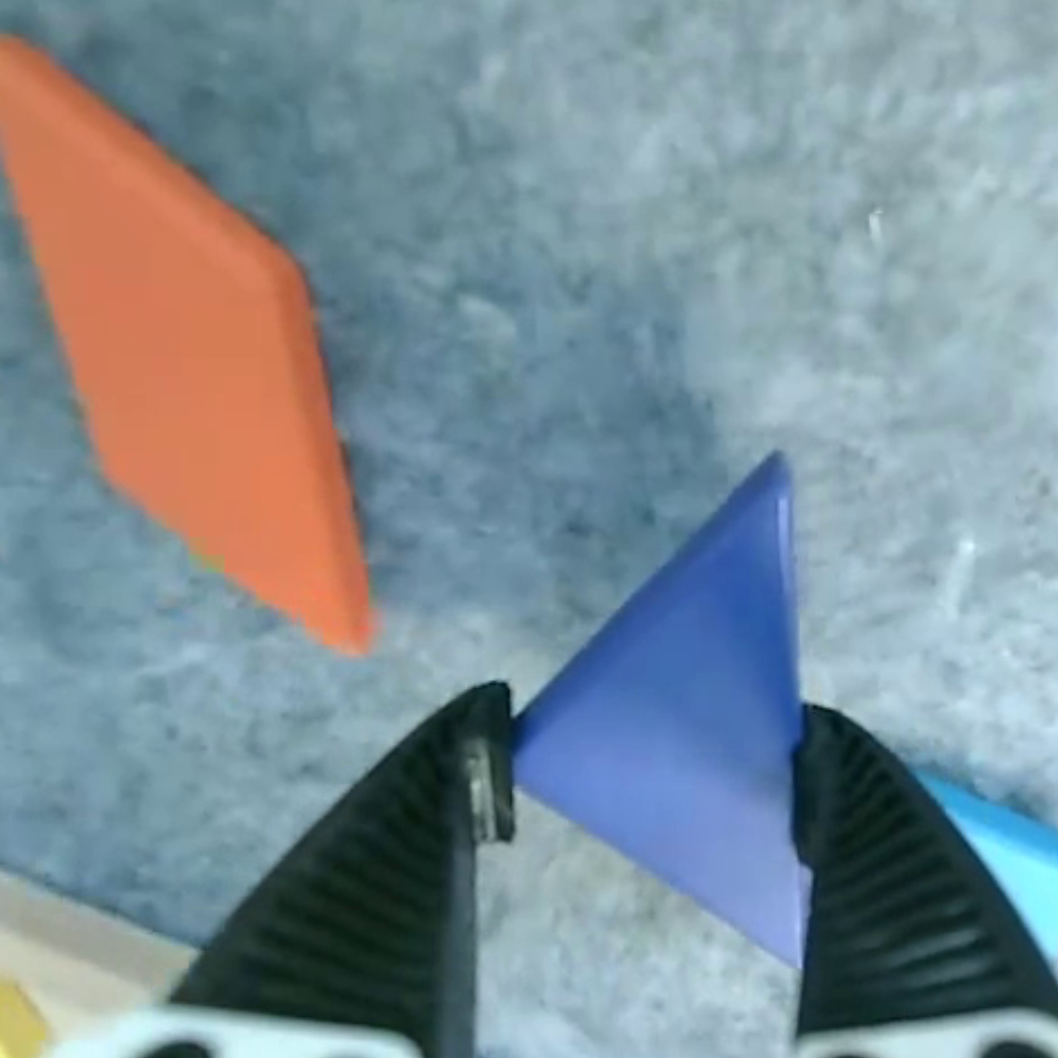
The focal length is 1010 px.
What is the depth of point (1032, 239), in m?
0.114
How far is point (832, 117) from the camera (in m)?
0.110
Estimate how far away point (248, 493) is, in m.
0.118
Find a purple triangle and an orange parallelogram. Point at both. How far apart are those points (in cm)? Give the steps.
Purple triangle: pixel (688, 717), depth ≈ 11.2 cm
Orange parallelogram: pixel (187, 338), depth ≈ 11.1 cm
Difference in the image plane ≈ 6.9 cm
Depth difference = 11.2 − 11.1 = 0.1 cm
Distance = √(difference in the image plane² + depth difference²) = √(6.9² + 0.1²) = 6.9 cm
